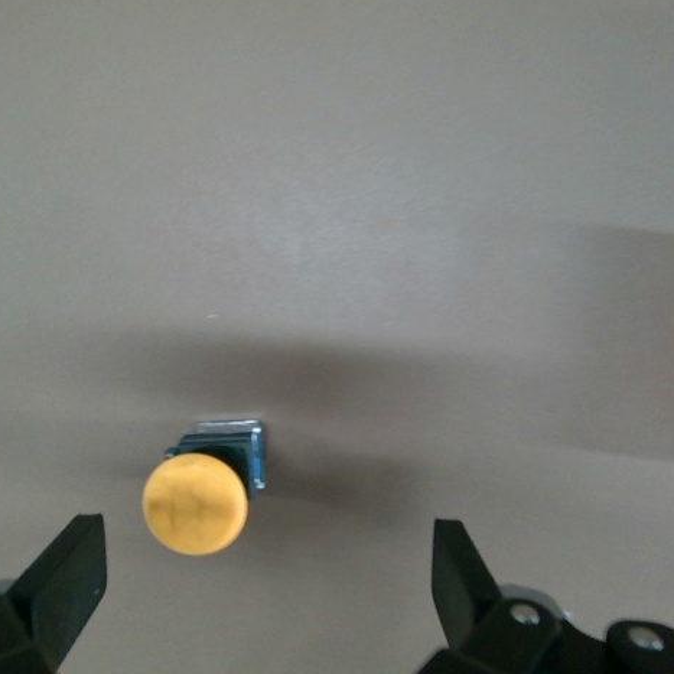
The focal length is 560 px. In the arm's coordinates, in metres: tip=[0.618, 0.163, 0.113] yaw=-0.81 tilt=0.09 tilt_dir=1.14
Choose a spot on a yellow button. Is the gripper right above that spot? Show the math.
Yellow button: at (194, 494)
Spot straight below the gripper: (295, 441)
Offset right in the picture ~ -0.033 m
Offset up in the picture ~ -0.003 m
Picture right, in the arm's axes = (cos(yaw), sin(yaw)) = (cos(-0.81), sin(-0.81)) = (0.689, -0.724)
Picture up, in the arm's axes = (-sin(yaw), cos(yaw)) = (0.724, 0.689)
Move = offset right * picture right + offset up * picture up = -0.033 * (0.689, -0.724) + (-0.003) * (0.724, 0.689) = (-0.025, 0.022) m
Target = tip + move = (0.618, 0.163) + (-0.025, 0.022) = (0.593, 0.185) m
Length of the move = sqrt((-0.025)**2 + 0.022**2) = 0.033 m
Lined up (within 0.02 m)? 0.033 >= 0.02, so no
